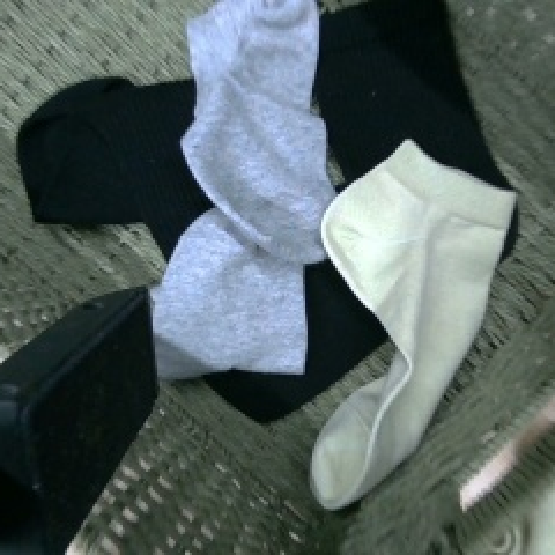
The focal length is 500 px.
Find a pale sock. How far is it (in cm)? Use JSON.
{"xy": [415, 225], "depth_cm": 23.3}
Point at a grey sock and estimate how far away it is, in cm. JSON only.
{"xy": [227, 297], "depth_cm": 23.7}
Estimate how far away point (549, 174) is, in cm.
25.2
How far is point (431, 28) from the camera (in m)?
0.245
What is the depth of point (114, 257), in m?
0.272
